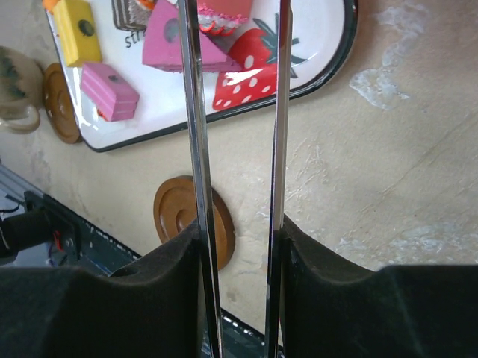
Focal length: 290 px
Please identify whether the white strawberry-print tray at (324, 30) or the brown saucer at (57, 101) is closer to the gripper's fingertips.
The white strawberry-print tray

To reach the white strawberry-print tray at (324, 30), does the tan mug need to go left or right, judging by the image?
Right

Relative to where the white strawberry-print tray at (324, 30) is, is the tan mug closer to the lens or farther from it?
Farther

